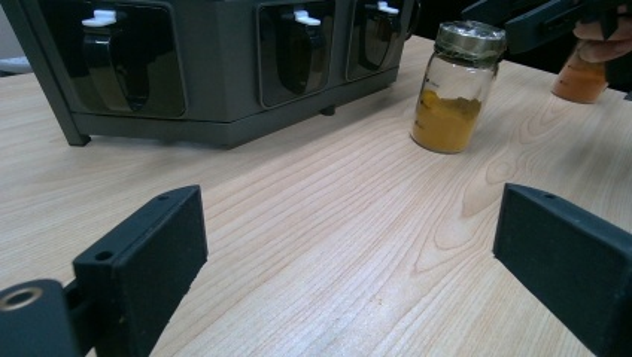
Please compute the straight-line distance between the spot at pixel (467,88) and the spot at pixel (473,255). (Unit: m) 0.144 m.
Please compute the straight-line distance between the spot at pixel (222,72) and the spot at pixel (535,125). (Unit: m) 0.353 m.
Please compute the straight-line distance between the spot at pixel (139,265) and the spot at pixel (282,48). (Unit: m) 0.252 m.
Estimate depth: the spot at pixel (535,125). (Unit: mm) 375 mm.
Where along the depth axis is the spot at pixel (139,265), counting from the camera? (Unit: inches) 2.4 in.
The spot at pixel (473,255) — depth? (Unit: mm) 204 mm.
